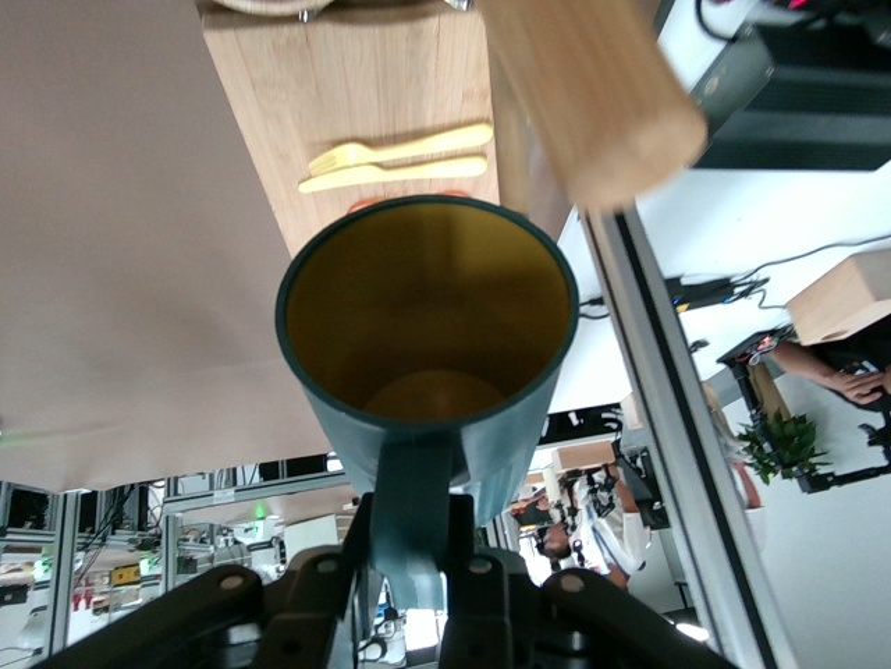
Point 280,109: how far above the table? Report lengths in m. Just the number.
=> 0.016
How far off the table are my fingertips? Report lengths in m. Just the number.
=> 0.344
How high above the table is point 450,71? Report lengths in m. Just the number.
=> 0.016
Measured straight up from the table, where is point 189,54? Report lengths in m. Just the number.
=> 0.000
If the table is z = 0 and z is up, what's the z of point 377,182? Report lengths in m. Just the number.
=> 0.017
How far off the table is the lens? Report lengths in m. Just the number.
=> 0.349
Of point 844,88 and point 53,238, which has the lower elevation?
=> point 53,238
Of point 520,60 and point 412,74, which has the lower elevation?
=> point 412,74
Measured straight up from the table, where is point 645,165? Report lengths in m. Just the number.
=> 0.261
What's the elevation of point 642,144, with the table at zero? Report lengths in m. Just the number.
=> 0.258
